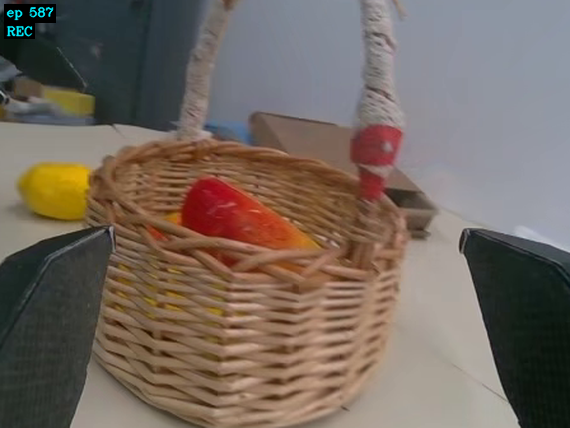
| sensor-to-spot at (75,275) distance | 7.8 centimeters |
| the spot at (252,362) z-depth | 24.3 centimeters |
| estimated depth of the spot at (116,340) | 26.8 centimeters |
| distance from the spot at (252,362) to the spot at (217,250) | 5.9 centimeters |
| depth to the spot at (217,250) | 23.2 centimeters |
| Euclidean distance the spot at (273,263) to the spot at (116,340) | 10.6 centimeters |
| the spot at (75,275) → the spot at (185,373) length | 18.4 centimeters |
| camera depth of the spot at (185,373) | 24.7 centimeters |
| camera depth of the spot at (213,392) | 24.9 centimeters |
